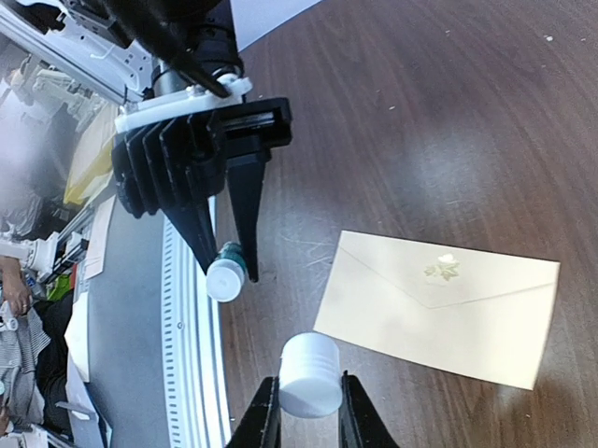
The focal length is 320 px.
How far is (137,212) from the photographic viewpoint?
0.087m

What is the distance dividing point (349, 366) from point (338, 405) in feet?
0.726

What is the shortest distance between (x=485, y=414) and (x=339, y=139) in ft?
1.110

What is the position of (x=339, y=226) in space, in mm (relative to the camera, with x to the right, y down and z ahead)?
(39, 5, 342)

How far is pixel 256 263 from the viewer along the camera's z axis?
0.592 ft

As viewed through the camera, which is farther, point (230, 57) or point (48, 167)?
point (48, 167)

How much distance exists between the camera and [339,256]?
329 mm

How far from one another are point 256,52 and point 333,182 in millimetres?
383

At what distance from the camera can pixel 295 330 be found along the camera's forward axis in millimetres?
327

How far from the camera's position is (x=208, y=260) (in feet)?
0.567

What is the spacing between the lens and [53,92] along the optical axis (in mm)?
1013

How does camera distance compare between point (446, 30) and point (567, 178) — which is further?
point (446, 30)

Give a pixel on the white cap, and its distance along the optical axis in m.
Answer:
(310,373), 0.082 m

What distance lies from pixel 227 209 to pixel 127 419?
1.368 feet

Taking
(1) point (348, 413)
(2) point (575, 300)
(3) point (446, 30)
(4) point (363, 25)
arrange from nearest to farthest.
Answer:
(1) point (348, 413)
(2) point (575, 300)
(3) point (446, 30)
(4) point (363, 25)

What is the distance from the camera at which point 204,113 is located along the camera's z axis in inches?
3.70

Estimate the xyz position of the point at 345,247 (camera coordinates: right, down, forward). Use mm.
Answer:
(43, 27, 329)

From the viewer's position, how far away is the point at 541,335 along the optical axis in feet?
0.657

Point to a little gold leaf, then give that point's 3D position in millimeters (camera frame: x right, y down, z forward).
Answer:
[441,270], at (125, 44, 268)
